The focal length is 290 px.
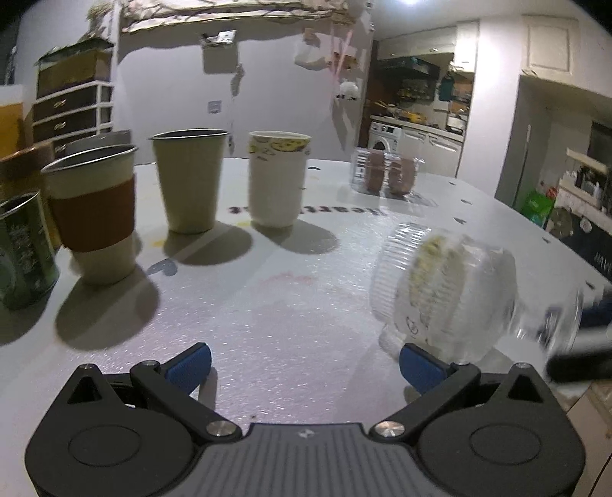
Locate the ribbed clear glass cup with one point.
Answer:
(448, 291)

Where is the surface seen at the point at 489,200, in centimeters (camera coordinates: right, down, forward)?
(47.4, -20.2, 60.8)

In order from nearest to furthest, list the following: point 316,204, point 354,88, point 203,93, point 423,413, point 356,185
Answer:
point 423,413
point 316,204
point 356,185
point 203,93
point 354,88

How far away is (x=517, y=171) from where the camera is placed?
1407mm

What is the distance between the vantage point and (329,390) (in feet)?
0.469

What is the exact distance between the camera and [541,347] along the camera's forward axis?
7.02 inches

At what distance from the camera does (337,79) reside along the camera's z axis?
1.008 meters

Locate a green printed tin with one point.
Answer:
(23, 252)

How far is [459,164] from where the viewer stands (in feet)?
5.799

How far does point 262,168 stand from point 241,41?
1.048m

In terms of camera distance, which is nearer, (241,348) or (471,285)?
(471,285)

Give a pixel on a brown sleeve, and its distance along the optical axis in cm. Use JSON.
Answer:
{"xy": [94, 214], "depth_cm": 15.1}

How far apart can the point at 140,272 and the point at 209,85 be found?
107.8 cm

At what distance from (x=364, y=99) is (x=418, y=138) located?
1.371 meters

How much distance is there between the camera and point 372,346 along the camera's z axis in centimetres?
17.3

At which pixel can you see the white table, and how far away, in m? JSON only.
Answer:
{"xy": [268, 306], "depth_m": 0.195}

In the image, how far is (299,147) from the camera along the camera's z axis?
249 mm

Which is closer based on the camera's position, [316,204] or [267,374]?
[267,374]

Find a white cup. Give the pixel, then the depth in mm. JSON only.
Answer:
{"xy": [277, 178], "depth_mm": 261}

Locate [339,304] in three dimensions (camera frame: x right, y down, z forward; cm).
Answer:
(2.4, 1.9, 20.4)

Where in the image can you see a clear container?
(386, 172)

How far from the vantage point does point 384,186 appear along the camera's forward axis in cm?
47.6

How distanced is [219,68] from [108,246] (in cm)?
110.2
